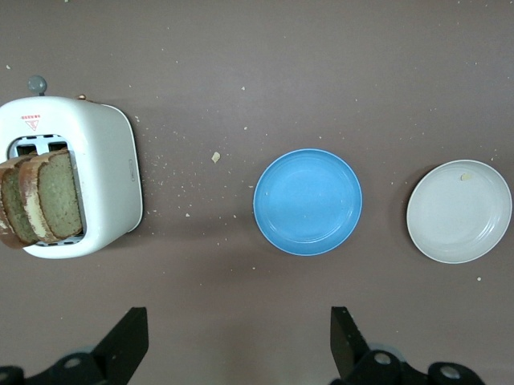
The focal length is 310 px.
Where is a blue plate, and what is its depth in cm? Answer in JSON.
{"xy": [307, 198], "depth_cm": 58.1}
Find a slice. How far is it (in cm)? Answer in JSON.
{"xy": [46, 184], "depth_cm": 35.7}
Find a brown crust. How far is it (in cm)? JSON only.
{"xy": [10, 237], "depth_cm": 35.3}
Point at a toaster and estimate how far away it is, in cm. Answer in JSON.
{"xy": [42, 124], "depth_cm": 39.9}
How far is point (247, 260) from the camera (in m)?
0.60
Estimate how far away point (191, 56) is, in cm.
54.1
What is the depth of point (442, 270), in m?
0.61
